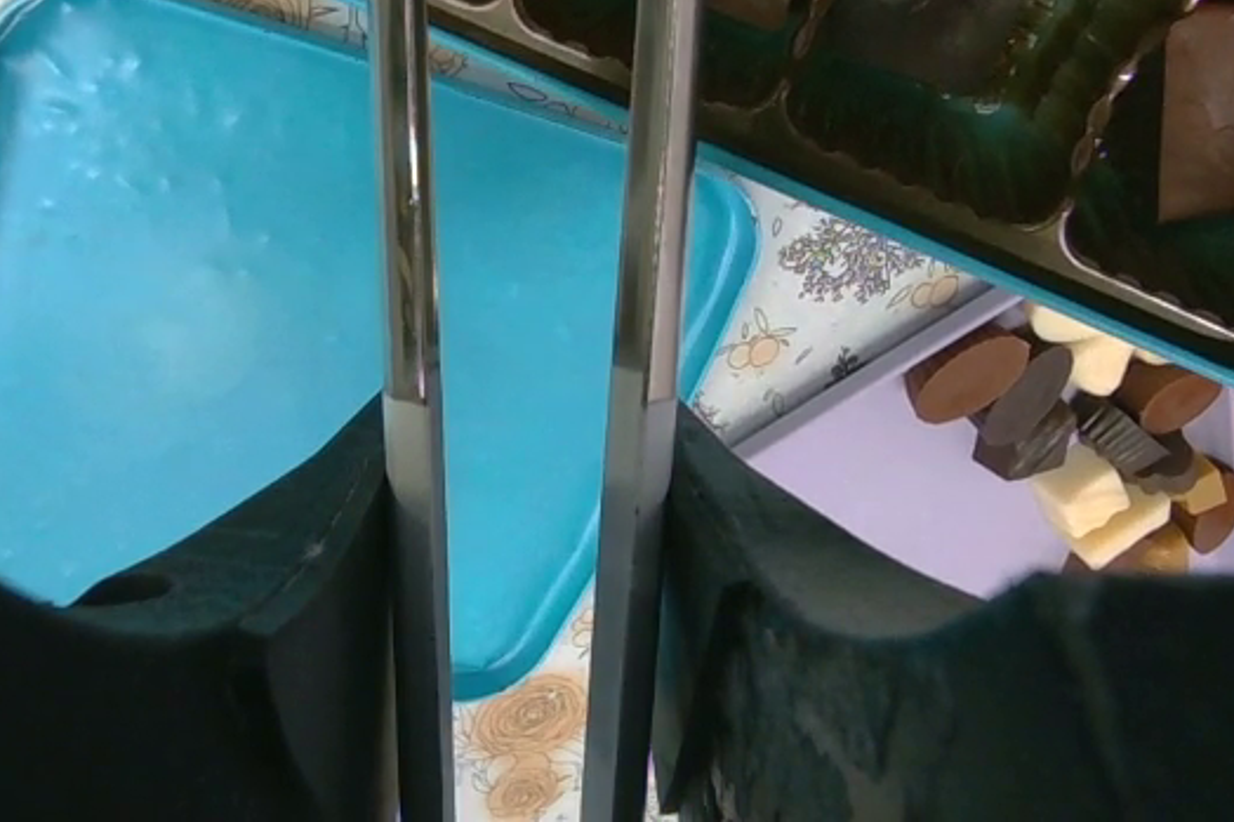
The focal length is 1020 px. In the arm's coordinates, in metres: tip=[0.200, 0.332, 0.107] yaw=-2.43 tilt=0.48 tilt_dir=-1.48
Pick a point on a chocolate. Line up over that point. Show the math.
Chocolate: pixel (1221, 38)
Spot straight below the gripper: (407, 151)
Gap right in the image ≈ 0.099 m
Gap up in the image ≈ 0.046 m
Image right, in the arm's axes = (cos(yaw), sin(yaw)) = (cos(-2.43), sin(-2.43)) = (-0.757, -0.653)
Image up, in the arm's axes = (-sin(yaw), cos(yaw)) = (0.653, -0.757)
Move = gap right * image right + gap up * image up = 0.099 * (-0.757, -0.653) + 0.046 * (0.653, -0.757) = (-0.045, -0.099) m
Goal = tip + move = (0.200, 0.332) + (-0.045, -0.099) = (0.155, 0.233) m
Length of the move = sqrt((-0.045)^2 + (-0.099)^2) = 0.109 m
Lined up already (within 0.02 m)? 0.109 >= 0.02, so no
